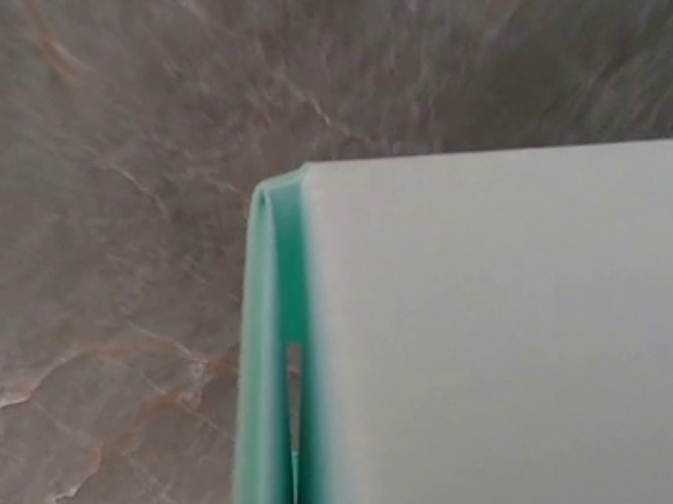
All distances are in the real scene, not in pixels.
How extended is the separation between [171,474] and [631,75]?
103mm

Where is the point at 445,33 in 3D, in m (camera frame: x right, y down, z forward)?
(0.015, -0.031, 0.110)

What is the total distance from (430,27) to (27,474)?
10.6cm

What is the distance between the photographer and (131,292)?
0.406ft

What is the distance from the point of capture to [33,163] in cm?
11.5

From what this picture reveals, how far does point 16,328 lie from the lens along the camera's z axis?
0.126 metres

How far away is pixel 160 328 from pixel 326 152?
0.041m

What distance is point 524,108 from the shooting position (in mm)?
115

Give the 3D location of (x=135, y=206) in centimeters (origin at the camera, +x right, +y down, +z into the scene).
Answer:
(-3.2, -0.7, 11.8)

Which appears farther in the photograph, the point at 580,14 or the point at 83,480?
the point at 83,480

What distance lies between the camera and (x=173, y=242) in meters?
0.121

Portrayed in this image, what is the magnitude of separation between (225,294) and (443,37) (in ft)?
0.171

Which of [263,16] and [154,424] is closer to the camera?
[263,16]

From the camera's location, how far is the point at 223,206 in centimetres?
11.9

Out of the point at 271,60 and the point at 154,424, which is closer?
the point at 271,60

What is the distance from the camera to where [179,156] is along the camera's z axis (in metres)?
0.115

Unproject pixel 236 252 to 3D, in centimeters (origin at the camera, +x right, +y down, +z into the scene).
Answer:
(-1.6, 0.0, 12.1)

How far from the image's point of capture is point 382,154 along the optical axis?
0.116 metres

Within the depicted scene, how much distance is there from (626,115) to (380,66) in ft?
0.122

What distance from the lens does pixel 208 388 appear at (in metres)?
0.131
